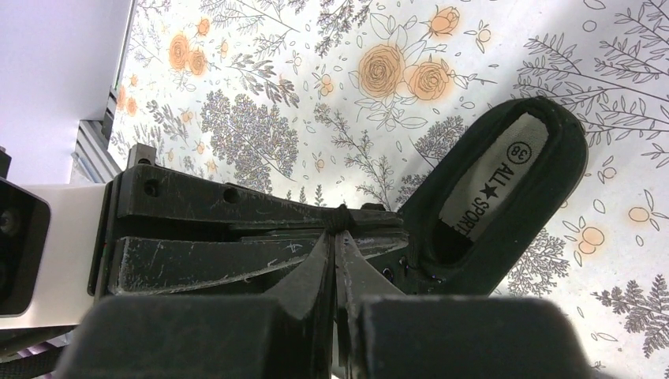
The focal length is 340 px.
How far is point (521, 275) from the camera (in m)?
0.222
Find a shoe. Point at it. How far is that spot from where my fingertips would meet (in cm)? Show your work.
Where the fingertips would meet: at (335, 235), depth: about 14.9 cm
Shoe: at (481, 205), depth: about 21.4 cm
Forward = object depth - fingertip depth = 21.4 - 14.9 = 6.5 cm
Right of the fingertips: about 9.1 cm
Down from the fingertips: about -1.1 cm
Distance = sqrt(forward^2 + right^2 + down^2) = sqrt(6.5^2 + 9.1^2 + (-1.1)^2) = 11.2 cm
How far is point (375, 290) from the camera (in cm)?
8.1
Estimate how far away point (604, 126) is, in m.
0.189
